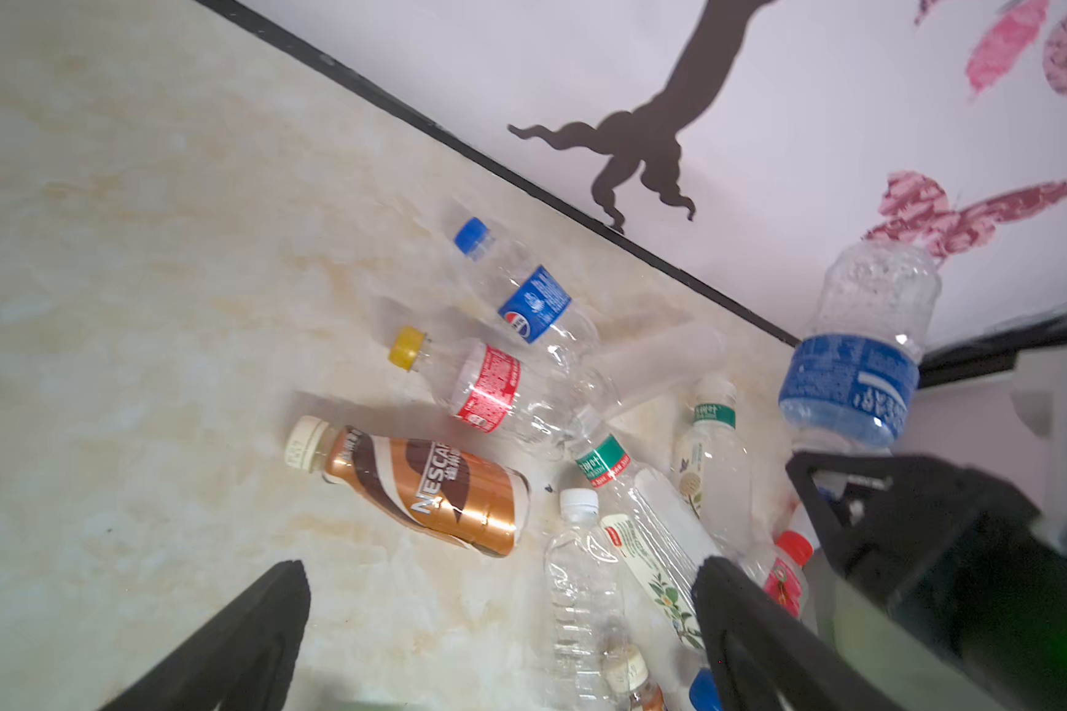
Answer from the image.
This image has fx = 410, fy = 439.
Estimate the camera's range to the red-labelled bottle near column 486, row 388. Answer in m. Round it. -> approx. 0.30 meters
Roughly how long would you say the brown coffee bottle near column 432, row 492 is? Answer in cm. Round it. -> approx. 16 centimeters
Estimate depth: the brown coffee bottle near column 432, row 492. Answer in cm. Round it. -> approx. 26 centimeters
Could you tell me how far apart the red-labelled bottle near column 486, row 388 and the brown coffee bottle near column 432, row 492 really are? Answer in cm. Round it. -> approx. 8 centimeters
